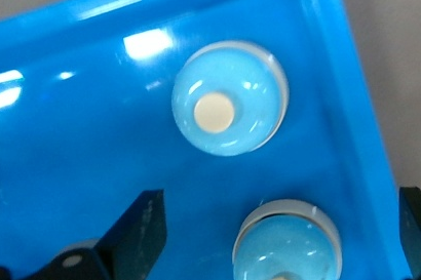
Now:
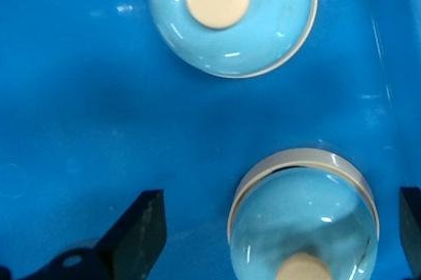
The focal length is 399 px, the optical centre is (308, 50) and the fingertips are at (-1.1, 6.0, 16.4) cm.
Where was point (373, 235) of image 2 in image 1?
[333, 263]
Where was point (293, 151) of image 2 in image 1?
[279, 201]
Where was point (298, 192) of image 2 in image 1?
[280, 233]
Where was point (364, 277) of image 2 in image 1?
out of view
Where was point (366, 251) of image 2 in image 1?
[325, 276]
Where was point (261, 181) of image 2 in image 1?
[255, 224]
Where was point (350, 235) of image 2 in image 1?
[314, 264]
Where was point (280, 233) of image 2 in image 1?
[266, 263]
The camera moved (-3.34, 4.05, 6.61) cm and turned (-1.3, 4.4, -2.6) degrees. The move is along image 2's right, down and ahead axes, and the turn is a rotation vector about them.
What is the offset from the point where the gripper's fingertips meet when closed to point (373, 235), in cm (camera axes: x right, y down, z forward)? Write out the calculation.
In image 1: (333, 263)
Lens distortion: small
With the camera's turn undone = (333, 263) rotated by (1.3, -4.4, 2.6) degrees = (293, 252)
Shift in x = 293 - 373 = -80 px
Pixels from centre = 293 - 308 = -15 px
Depth = (focal length · move right - pixels from centre · move ahead) / shift = (399 · (-3.34) - (-15) · 6.61) / (-80) = (-1332.66 - (-99.15)) / (-80) = -1233.51 / (-80) = 15.4 cm
Right of the camera = (x - centre x) · depth / focal length = (373 - 308) · 15.4 / 399 = 2.5 cm
Down from the camera = (y - centre y) · depth / focal length = (235 - 50) · 15.4 / 399 = 7.1 cm
Offset = (right, down, depth) - fingertips = (2.5, 7.1, 15.4) - (-1.1, 6.0, 16.4) = (3.6, 1.1, -1.0) cm
Between the fingers? maybe
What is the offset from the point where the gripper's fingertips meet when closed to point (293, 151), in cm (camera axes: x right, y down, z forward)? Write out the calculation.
In image 1: (279, 201)
Lens distortion: small
With the camera's turn undone = (279, 201) rotated by (1.3, -4.4, 2.6) degrees = (242, 190)
Shift in x = 242 - 293 = -51 px
Pixels from centre = 242 - 308 = -66 px
Depth = (focal length · move right - pixels from centre · move ahead) / shift = (399 · (-3.34) - (-66) · 6.61) / (-51) = (-1332.66 - (-436.26)) / (-51) = -896.4 / (-51) = 17.6 cm
Right of the camera = (x - centre x) · depth / focal length = (293 - 308) · 17.6 / 399 = -0.7 cm
Down from the camera = (y - centre y) · depth / focal length = (151 - 50) · 17.6 / 399 = 4.5 cm
Offset = (right, down, depth) - fingertips = (-0.7, 4.5, 17.6) - (-1.1, 6.0, 16.4) = (0.4, -1.5, 1.2) cm
Between the fingers? maybe
